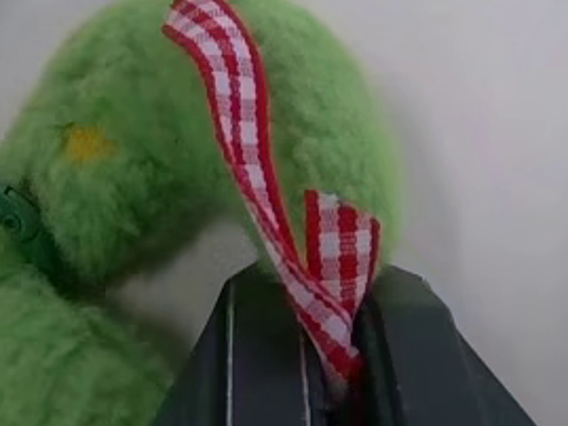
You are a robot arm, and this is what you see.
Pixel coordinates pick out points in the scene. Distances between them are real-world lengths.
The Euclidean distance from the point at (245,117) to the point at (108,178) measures 22 millimetres.
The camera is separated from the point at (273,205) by 83 millimetres.
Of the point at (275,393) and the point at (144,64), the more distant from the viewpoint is the point at (144,64).
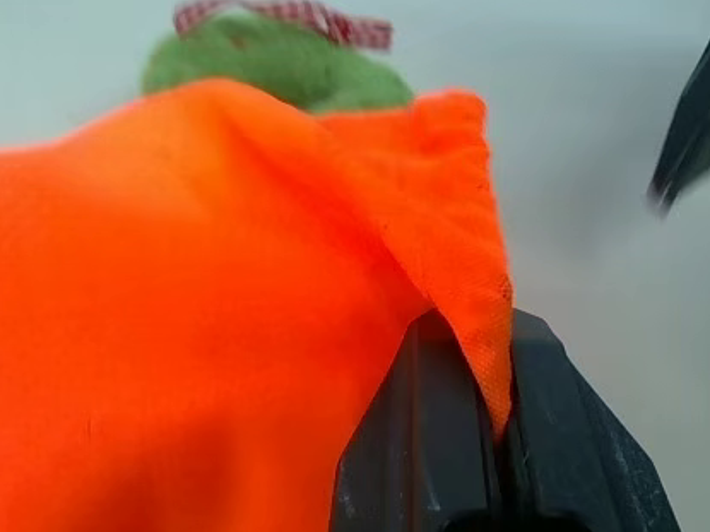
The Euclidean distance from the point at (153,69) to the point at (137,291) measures 91 millimetres.
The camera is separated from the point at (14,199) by 116 millimetres.
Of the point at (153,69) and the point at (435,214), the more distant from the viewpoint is the point at (153,69).
